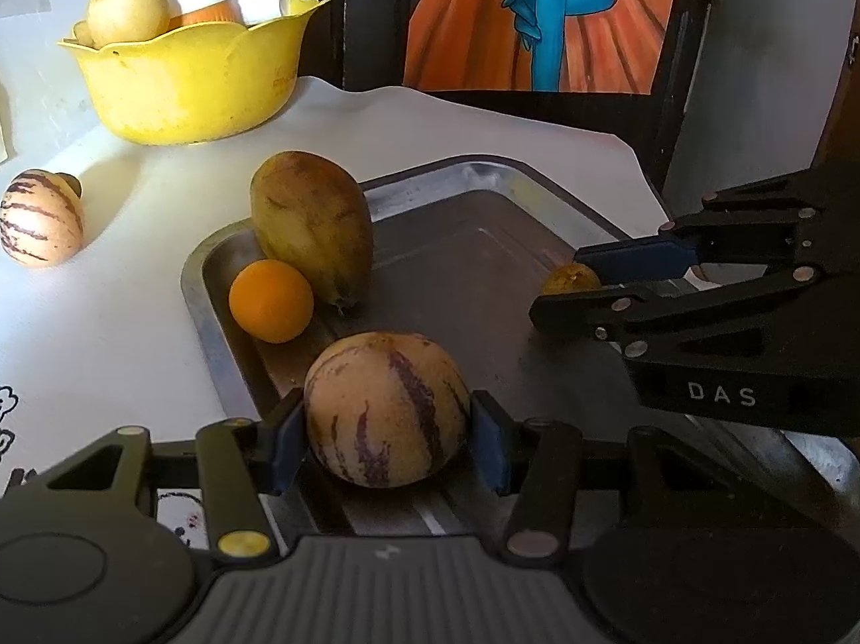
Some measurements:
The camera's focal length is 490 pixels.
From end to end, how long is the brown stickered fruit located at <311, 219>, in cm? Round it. It's 7 centimetres long.
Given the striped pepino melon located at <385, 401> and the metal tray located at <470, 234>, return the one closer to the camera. Looks like the striped pepino melon.
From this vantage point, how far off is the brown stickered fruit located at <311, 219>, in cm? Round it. I'd say 20 centimetres.
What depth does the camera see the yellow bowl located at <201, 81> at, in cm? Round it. About 29 centimetres from the camera.
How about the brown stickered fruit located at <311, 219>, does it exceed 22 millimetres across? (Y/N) Y
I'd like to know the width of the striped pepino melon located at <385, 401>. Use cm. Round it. 4 centimetres, roughly.
